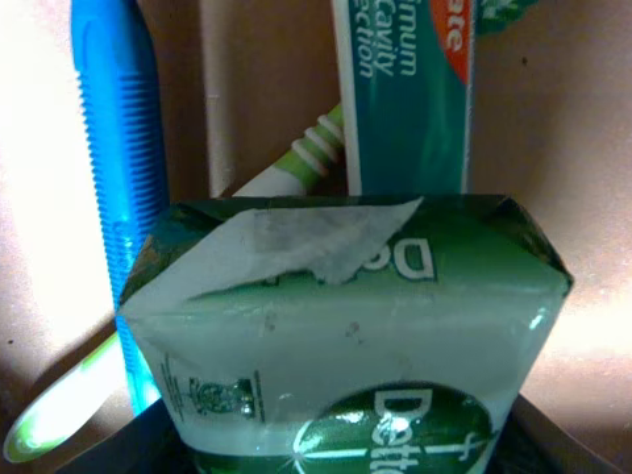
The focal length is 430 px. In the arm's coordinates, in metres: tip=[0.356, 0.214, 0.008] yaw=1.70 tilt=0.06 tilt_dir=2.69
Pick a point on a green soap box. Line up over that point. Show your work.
Green soap box: at (349, 328)
Going straight down, the gripper lands at: (342, 348)
Gap right in the picture ~ 0.000 m
Gap up in the picture ~ 0.036 m
Picture right, in the arm's axes = (cos(yaw), sin(yaw)) = (cos(1.70), sin(1.70)) = (-0.129, 0.992)
Picture up, in the arm's axes = (-sin(yaw), cos(yaw)) = (-0.992, -0.129)
Move = gap right * picture right + gap up * picture up = 0.000 * (-0.129, 0.992) + 0.036 * (-0.992, -0.129) = (-0.036, -0.005) m
New position = tip + move = (0.356, 0.214) + (-0.036, -0.005) = (0.320, 0.209) m
Distance to move = sqrt((-0.036)**2 + (-0.005)**2) = 0.036 m
Already lined up (within 0.02 m)? 0.036 >= 0.02, so no
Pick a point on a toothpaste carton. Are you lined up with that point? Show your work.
Toothpaste carton: at (403, 98)
Going straight down, the gripper lands at: (342, 348)
Gap right in the picture ~ 0.008 m
Gap up in the picture ~ 0.063 m
Picture right, in the arm's axes = (cos(yaw), sin(yaw)) = (cos(1.70), sin(1.70)) = (-0.129, 0.992)
Picture up, in the arm's axes = (-sin(yaw), cos(yaw)) = (-0.992, -0.129)
Move = gap right * picture right + gap up * picture up = 0.008 * (-0.129, 0.992) + 0.063 * (-0.992, -0.129) = (-0.064, 0.000) m
New position = tip + move = (0.356, 0.214) + (-0.064, 0.000) = (0.292, 0.214) m
Distance to move = sqrt((-0.064)**2 + 0.000**2) = 0.064 m
Lined up (within 0.02 m)? 0.064 >= 0.02, so no
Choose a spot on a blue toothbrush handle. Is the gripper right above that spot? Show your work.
Blue toothbrush handle: at (119, 184)
Going straight down, the gripper lands at: (342, 348)
Gap right in the picture ~ -0.040 m
Gap up in the picture ~ 0.048 m
Picture right, in the arm's axes = (cos(yaw), sin(yaw)) = (cos(1.70), sin(1.70)) = (-0.129, 0.992)
Picture up, in the arm's axes = (-sin(yaw), cos(yaw)) = (-0.992, -0.129)
Move = gap right * picture right + gap up * picture up = -0.040 * (-0.129, 0.992) + 0.048 * (-0.992, -0.129) = (-0.042, -0.046) m
New position = tip + move = (0.356, 0.214) + (-0.042, -0.046) = (0.314, 0.168) m
Distance to move = sqrt((-0.042)**2 + (-0.046)**2) = 0.062 m
Lined up (within 0.02 m)? 0.062 >= 0.02, so no
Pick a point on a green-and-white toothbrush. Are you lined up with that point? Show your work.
Green-and-white toothbrush: at (300, 161)
Going straight down, the gripper lands at: (342, 348)
Gap right in the picture ~ -0.009 m
Gap up in the picture ~ 0.051 m
Picture right, in the arm's axes = (cos(yaw), sin(yaw)) = (cos(1.70), sin(1.70)) = (-0.129, 0.992)
Picture up, in the arm's axes = (-sin(yaw), cos(yaw)) = (-0.992, -0.129)
Move = gap right * picture right + gap up * picture up = -0.009 * (-0.129, 0.992) + 0.051 * (-0.992, -0.129) = (-0.049, -0.016) m
New position = tip + move = (0.356, 0.214) + (-0.049, -0.016) = (0.307, 0.198) m
Distance to move = sqrt((-0.049)**2 + (-0.016)**2) = 0.052 m
Lined up (within 0.02 m)? 0.052 >= 0.02, so no
